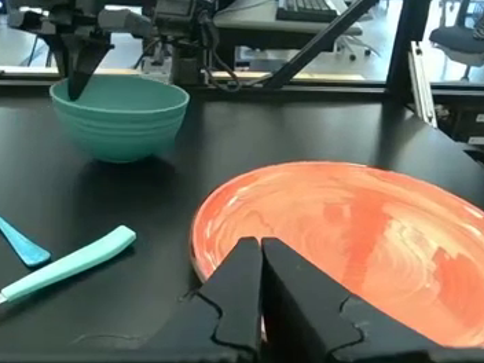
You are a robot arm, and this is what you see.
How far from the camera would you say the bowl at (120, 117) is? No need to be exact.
44 cm
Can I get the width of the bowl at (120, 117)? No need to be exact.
13 cm
